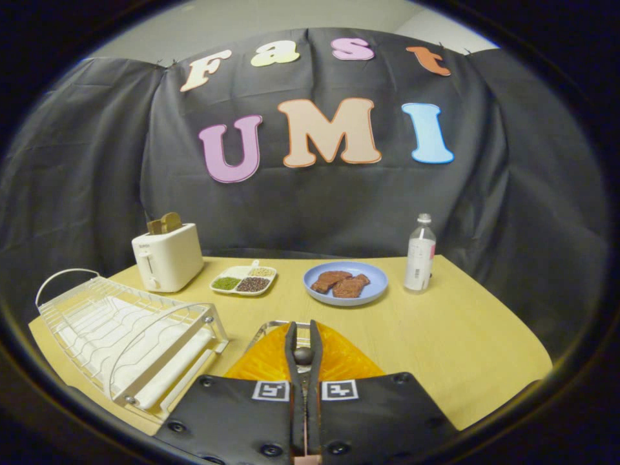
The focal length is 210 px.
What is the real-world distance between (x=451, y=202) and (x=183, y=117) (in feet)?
4.078

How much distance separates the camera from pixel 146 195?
2.717 ft

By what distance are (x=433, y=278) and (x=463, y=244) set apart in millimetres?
371

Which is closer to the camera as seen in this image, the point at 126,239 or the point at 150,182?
the point at 126,239

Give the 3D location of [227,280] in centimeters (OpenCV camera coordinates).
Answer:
(-21.8, 14.5, 51.8)

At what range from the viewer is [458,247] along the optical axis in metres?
0.700

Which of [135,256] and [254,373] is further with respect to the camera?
[135,256]

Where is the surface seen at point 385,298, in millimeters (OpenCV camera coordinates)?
(168, 165, 423)

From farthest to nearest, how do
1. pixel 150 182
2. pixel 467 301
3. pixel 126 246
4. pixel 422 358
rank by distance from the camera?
pixel 150 182 > pixel 126 246 > pixel 467 301 > pixel 422 358

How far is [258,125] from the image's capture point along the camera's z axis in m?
0.723

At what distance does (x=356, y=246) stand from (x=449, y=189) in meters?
0.448

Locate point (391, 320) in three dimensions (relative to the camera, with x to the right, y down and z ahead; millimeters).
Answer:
(155, 190, 348)

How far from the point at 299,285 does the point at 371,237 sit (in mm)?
386

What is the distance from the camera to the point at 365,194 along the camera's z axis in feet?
2.423

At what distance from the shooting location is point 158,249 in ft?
1.388

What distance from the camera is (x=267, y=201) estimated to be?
798 millimetres

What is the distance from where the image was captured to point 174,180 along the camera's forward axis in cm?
81.3

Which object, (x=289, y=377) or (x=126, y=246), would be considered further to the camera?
(x=126, y=246)

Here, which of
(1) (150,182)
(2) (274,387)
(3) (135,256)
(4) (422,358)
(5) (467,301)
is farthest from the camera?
(1) (150,182)

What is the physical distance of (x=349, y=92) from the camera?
0.647 meters

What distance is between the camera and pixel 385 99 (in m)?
0.634

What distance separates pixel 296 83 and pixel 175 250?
32.89 inches

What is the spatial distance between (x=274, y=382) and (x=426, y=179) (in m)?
0.818
